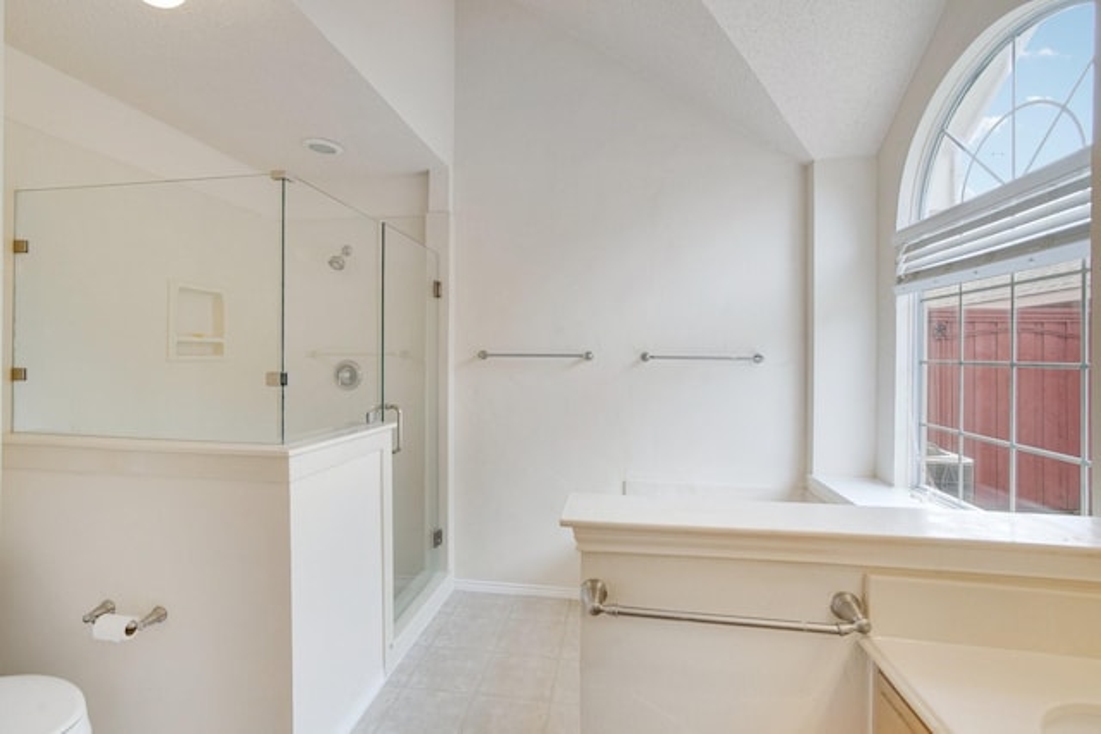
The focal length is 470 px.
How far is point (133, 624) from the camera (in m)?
1.353
